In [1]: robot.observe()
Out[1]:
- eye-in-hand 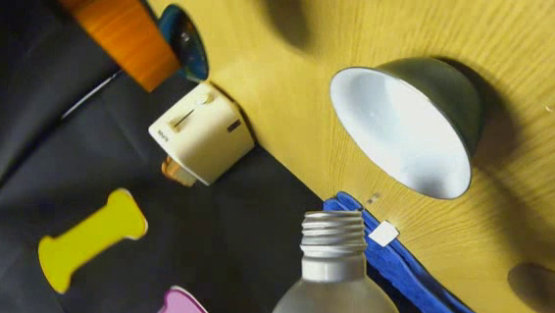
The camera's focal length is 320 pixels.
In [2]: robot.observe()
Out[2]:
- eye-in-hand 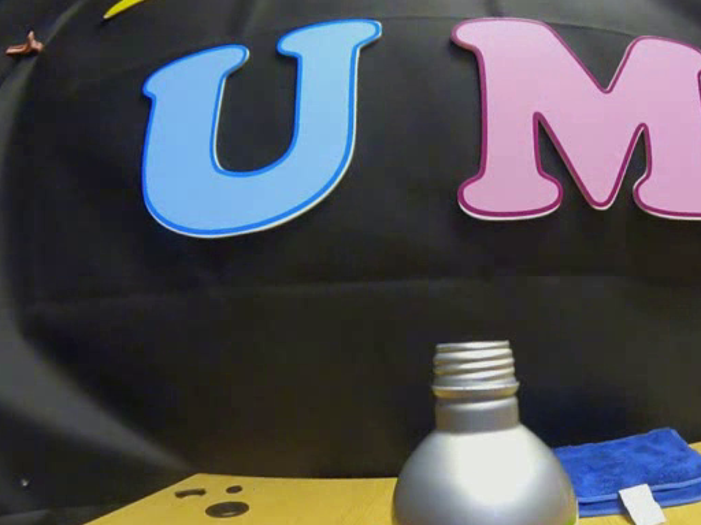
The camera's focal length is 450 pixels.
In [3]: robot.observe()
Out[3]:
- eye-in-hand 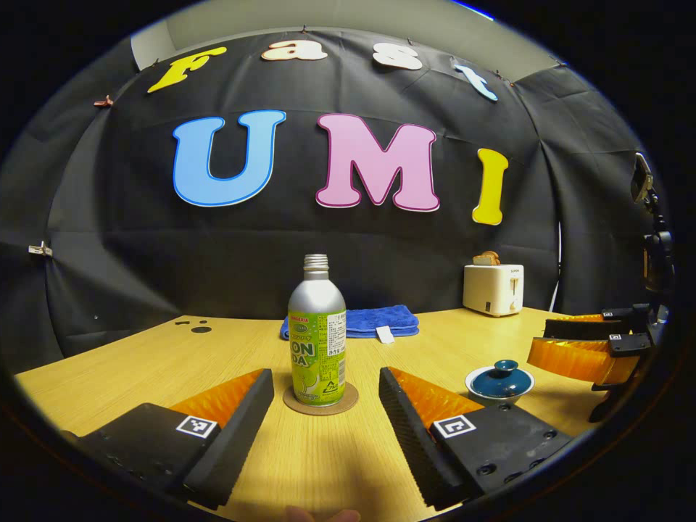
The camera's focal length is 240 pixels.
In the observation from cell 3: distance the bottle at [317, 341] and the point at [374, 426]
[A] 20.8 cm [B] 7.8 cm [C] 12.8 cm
C
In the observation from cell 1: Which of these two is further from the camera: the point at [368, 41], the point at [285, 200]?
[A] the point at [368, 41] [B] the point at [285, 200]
B
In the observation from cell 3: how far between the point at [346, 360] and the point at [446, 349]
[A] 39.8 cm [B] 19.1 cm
B
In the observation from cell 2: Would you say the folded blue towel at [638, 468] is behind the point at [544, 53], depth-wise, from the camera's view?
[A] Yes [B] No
B
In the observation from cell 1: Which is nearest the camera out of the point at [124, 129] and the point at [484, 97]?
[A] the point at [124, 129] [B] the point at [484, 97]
B
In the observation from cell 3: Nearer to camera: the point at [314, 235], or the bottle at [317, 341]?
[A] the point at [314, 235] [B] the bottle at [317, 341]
B
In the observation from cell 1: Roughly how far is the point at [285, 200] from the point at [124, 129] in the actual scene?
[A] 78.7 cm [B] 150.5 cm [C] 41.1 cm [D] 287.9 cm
C
